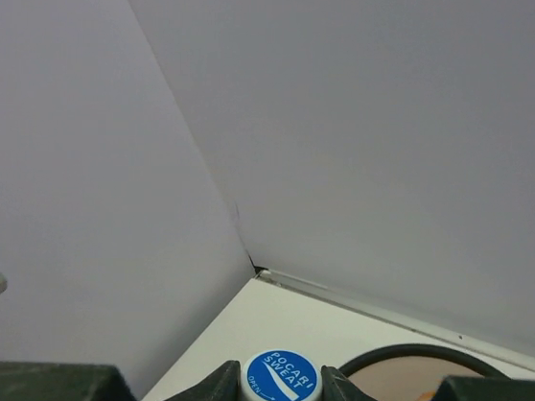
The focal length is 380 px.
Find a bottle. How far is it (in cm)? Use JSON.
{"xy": [280, 382], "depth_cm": 11.8}
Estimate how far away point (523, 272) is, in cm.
51.1
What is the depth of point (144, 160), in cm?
68.2
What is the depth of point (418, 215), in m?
0.556
